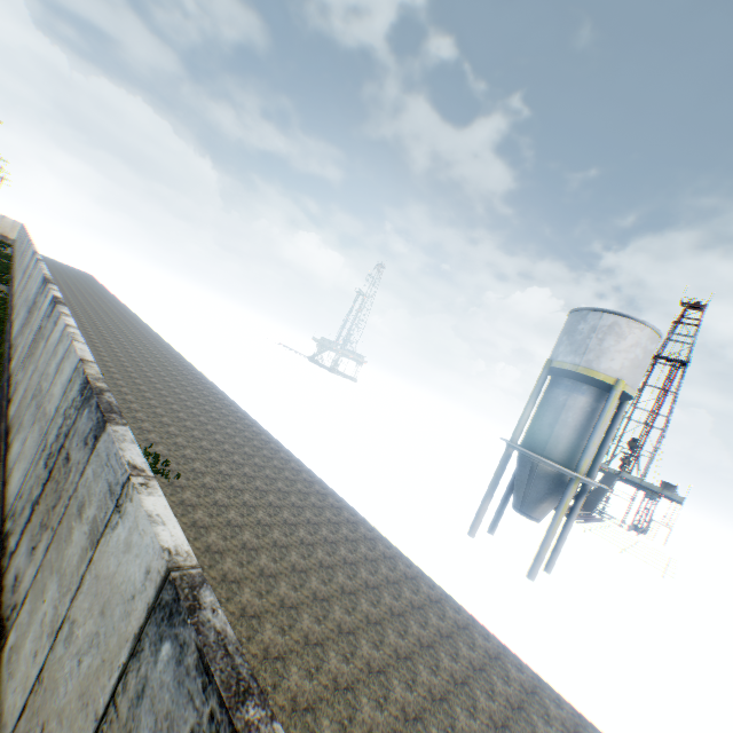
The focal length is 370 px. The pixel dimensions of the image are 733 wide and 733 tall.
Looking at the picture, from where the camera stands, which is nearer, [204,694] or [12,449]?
[204,694]

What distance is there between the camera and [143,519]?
2871mm

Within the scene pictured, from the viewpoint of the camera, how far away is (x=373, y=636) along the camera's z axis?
845 cm

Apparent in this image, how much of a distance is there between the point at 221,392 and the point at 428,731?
21.5 m

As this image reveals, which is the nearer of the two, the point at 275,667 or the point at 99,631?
the point at 99,631

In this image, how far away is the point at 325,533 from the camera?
39.9ft

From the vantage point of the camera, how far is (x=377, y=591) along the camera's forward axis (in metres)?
10.2

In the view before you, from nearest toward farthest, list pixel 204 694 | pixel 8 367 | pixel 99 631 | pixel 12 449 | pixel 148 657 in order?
pixel 204 694 < pixel 148 657 < pixel 99 631 < pixel 12 449 < pixel 8 367

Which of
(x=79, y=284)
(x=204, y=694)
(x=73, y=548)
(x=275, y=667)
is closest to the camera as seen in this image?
(x=204, y=694)

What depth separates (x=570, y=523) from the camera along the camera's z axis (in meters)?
18.3

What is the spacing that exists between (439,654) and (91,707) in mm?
8594

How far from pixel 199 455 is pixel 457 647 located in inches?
406

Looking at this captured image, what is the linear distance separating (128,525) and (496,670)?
10.3m

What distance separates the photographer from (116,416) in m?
4.34

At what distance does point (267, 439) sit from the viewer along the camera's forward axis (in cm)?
1912

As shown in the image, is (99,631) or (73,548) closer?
(99,631)

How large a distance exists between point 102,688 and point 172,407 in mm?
16655

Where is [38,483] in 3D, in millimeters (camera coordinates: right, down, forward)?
(-4686, 1677, 5234)

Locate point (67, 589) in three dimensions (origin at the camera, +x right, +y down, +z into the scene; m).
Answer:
(-2.81, 2.09, 3.44)

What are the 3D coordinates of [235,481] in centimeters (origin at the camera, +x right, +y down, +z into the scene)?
(-461, 404, 1288)

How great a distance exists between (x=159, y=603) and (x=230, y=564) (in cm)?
726

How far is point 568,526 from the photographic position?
18.3 metres

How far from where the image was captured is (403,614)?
9.75 meters
